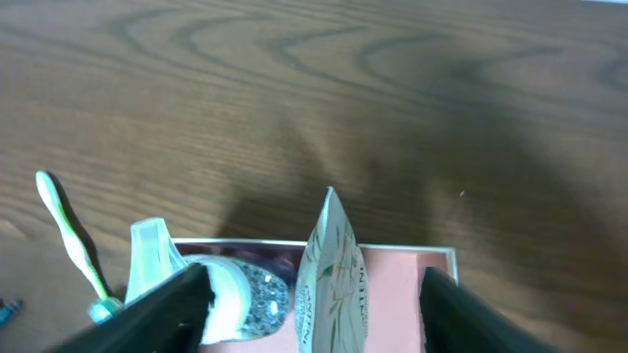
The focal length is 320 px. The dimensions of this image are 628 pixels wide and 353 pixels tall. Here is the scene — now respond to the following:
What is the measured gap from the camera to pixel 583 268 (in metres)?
0.27

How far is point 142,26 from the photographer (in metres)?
0.37

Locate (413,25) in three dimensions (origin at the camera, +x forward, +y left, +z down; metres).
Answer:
(0.343, -0.111, -0.163)

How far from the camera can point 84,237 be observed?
0.31 meters

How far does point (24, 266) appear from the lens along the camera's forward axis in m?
0.30

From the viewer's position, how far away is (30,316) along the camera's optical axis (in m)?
0.29

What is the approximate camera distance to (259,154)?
31.6 cm

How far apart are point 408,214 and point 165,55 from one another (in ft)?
1.02

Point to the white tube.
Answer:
(332,264)

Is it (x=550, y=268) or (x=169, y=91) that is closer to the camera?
(x=550, y=268)

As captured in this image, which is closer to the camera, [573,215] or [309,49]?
[573,215]

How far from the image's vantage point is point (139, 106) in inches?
13.42

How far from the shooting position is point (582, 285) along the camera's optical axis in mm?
264

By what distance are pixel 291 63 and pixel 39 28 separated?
0.31 metres

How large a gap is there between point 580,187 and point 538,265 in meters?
0.08

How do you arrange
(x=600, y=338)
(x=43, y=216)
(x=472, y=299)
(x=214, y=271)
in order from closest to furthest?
(x=472, y=299) < (x=214, y=271) < (x=600, y=338) < (x=43, y=216)

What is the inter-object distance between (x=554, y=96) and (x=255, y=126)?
0.30 meters

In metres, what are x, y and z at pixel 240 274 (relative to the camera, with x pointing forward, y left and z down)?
(0.179, 0.040, 0.056)
